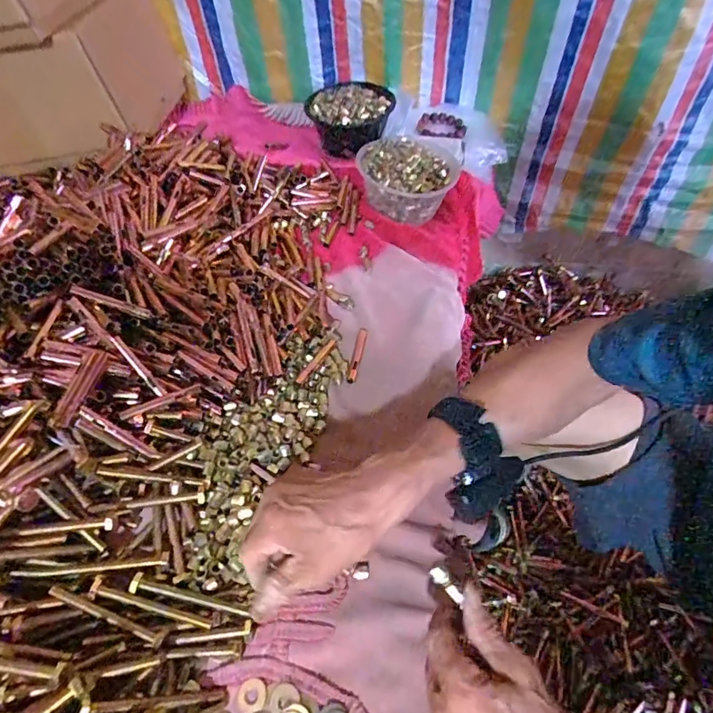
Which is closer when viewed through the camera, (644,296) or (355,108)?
(355,108)

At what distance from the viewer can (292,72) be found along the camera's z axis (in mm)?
993

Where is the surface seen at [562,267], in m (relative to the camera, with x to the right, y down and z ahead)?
(0.566, -0.244, 1.320)

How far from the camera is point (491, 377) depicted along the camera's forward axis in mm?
418

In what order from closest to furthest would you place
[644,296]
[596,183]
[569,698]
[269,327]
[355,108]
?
[269,327] < [569,698] < [355,108] < [596,183] < [644,296]

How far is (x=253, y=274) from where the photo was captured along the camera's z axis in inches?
25.30

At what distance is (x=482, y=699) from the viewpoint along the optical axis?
1.057ft

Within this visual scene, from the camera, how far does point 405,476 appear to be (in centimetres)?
37.3

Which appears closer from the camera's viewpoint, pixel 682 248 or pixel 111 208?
pixel 111 208

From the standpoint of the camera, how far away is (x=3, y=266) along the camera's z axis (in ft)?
1.72

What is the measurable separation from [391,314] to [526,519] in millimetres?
471

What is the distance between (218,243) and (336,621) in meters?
0.51

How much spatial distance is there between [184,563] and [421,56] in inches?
38.39

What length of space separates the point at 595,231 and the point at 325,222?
76.9 centimetres

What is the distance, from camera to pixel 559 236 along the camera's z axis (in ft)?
4.04

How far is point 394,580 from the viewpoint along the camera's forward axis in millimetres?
443

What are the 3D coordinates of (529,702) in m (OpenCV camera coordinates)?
(0.116, 0.233, 0.324)

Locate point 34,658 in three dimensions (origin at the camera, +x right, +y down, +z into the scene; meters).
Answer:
(-0.249, 0.234, 0.372)

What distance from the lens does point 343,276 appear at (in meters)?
0.72

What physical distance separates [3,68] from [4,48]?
1.74 inches

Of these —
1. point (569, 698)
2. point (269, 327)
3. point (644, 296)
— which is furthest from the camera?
point (644, 296)

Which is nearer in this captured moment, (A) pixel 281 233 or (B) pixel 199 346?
(B) pixel 199 346

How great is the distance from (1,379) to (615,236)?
50.70 inches
